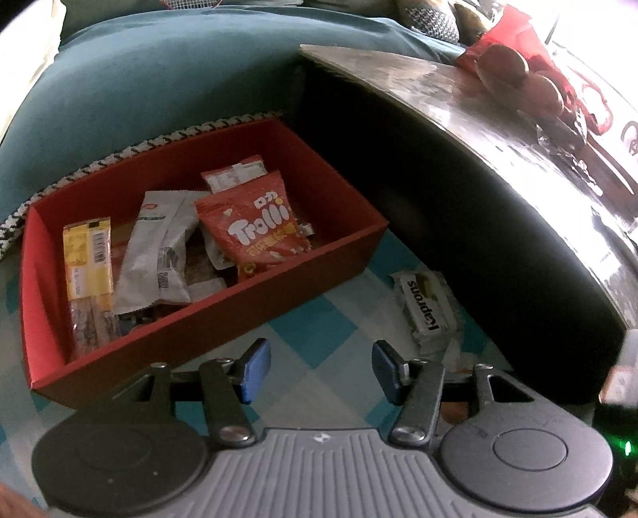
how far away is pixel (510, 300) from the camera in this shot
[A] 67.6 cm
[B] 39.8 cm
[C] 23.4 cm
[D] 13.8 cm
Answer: [C]
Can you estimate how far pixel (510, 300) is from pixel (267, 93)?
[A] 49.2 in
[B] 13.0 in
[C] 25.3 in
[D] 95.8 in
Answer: [B]
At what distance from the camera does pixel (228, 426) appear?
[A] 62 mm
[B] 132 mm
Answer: [A]
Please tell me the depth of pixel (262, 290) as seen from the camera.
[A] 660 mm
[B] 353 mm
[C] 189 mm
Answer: [C]
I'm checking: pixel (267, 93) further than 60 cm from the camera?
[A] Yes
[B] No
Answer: [B]
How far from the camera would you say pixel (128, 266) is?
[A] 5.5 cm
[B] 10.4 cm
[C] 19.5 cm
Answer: [C]
